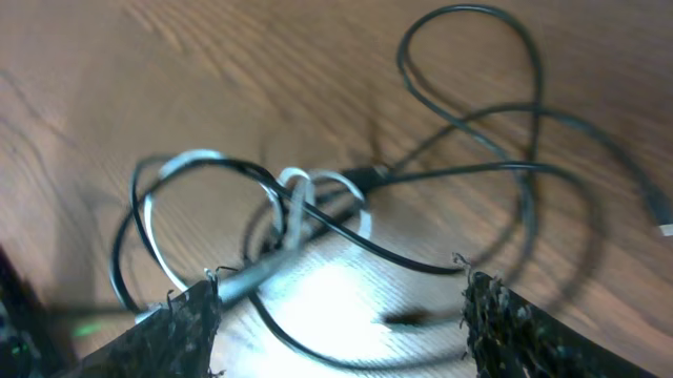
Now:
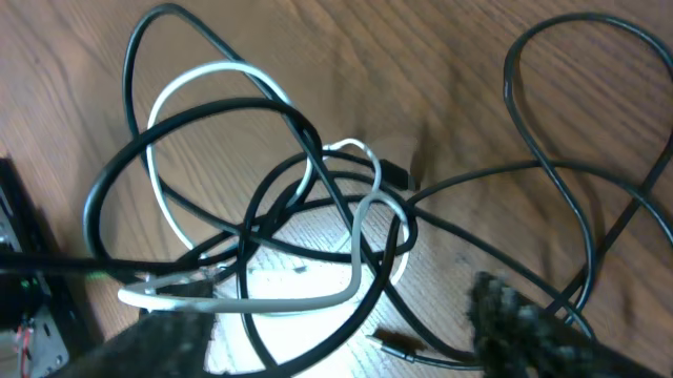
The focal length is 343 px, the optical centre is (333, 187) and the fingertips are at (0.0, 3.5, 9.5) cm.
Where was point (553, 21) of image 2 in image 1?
[421, 21]
